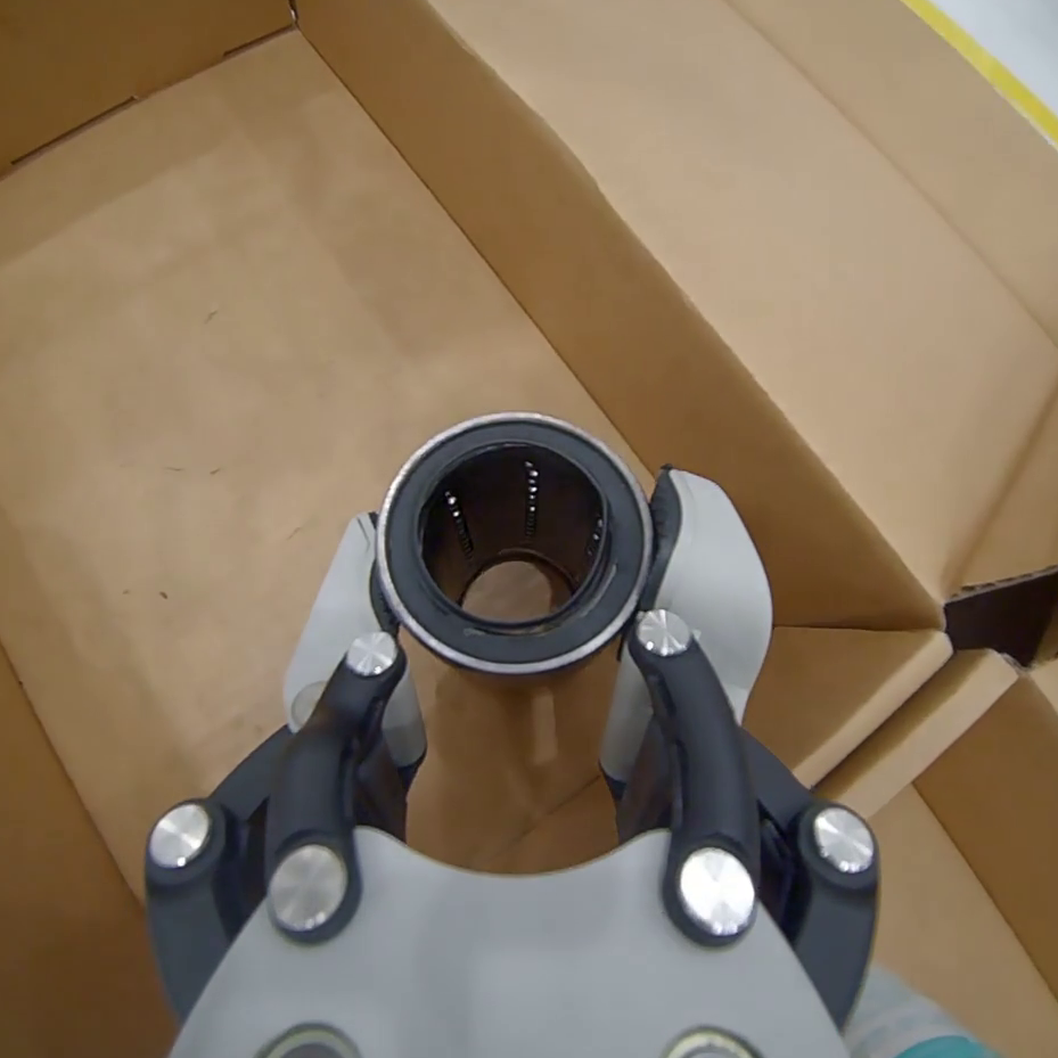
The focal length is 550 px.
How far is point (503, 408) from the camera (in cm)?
18.8
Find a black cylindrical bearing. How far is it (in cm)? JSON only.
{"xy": [513, 642], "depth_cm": 9.8}
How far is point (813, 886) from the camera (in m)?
0.062
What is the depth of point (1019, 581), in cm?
10.5
